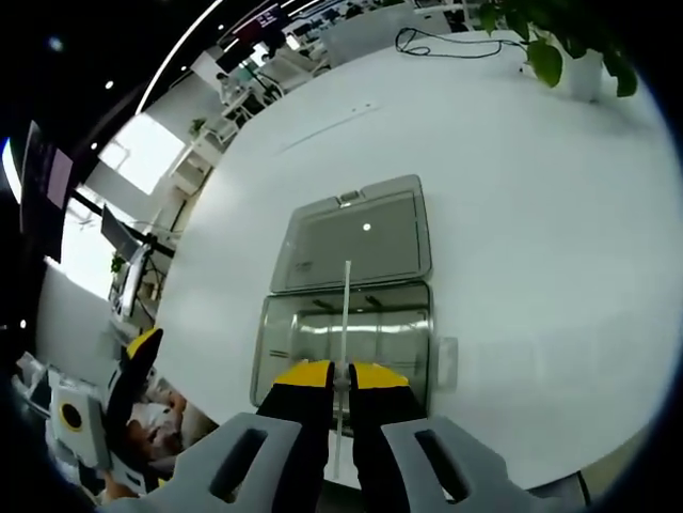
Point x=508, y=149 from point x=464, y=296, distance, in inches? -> 7.8 inches
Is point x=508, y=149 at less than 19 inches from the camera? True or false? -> true
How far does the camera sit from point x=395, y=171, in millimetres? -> 271 millimetres
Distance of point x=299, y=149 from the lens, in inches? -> 17.3 inches
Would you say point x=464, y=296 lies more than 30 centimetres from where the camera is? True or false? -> false
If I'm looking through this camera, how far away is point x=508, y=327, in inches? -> 5.5 inches
